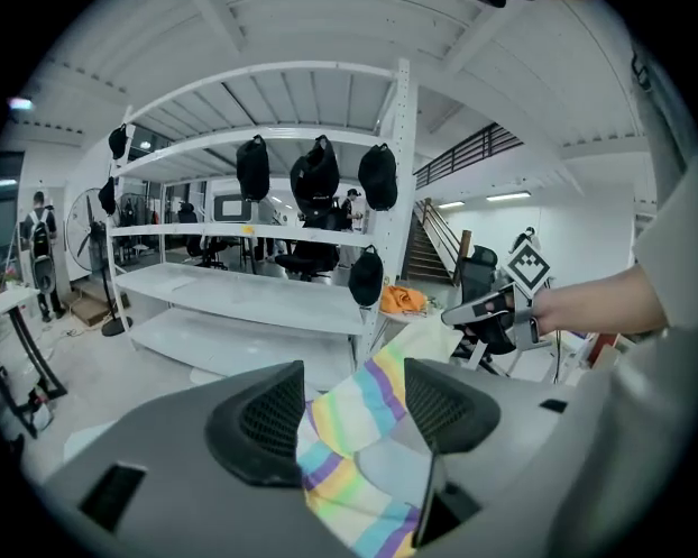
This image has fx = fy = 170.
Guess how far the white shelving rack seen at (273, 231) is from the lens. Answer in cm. I'd estimate 65.3 centimeters.
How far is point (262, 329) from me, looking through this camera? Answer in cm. I'd estimate 131.7 centimeters.
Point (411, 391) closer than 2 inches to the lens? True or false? False.
